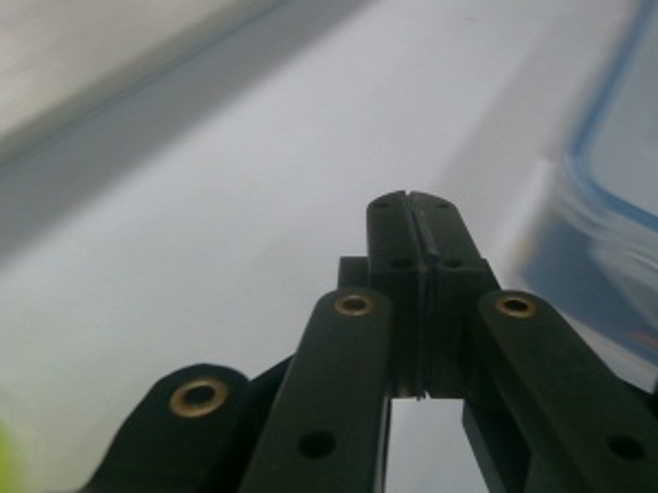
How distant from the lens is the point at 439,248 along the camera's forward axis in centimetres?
9.0

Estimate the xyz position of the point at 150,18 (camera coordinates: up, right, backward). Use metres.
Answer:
(0.117, -0.090, -0.251)

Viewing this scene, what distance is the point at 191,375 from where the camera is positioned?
0.066 meters

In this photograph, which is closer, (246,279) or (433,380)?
(433,380)

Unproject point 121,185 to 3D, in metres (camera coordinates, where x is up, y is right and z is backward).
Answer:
(0.026, -0.087, -0.211)

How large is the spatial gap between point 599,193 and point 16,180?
0.222m

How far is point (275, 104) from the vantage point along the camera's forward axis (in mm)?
239

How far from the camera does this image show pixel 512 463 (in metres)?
0.063

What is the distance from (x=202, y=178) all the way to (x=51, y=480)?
12.1 centimetres

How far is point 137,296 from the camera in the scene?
0.183m

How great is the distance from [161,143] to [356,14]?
0.141 metres

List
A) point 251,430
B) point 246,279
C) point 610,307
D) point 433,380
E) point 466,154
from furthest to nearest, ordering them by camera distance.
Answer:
point 466,154, point 246,279, point 610,307, point 433,380, point 251,430

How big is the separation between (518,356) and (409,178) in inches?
6.27

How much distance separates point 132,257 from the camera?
0.192 m

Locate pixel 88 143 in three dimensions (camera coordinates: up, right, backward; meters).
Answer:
(0.046, -0.106, -0.222)

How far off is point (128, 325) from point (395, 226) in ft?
0.392

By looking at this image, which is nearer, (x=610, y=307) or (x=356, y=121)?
(x=610, y=307)

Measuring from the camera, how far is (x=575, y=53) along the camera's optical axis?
0.874ft

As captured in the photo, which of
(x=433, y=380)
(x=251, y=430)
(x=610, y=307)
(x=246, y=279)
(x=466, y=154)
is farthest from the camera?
(x=466, y=154)

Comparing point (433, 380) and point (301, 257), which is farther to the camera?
point (301, 257)

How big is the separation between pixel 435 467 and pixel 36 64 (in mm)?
242

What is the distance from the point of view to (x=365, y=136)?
0.228m

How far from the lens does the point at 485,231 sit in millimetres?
199
